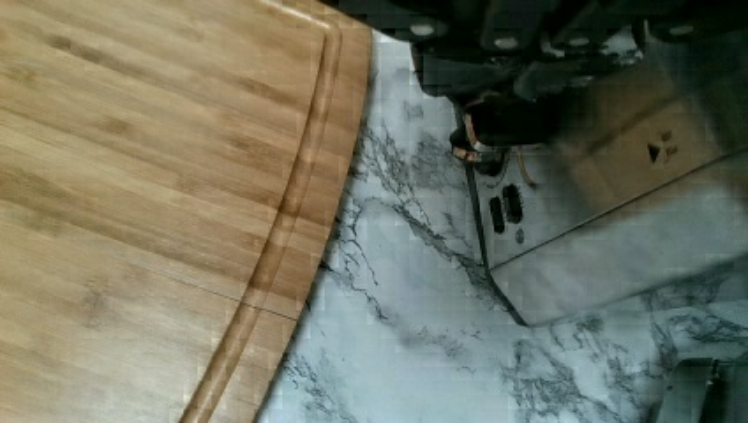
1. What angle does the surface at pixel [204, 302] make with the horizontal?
about 1°
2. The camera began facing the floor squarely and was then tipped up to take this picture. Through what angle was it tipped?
about 21°
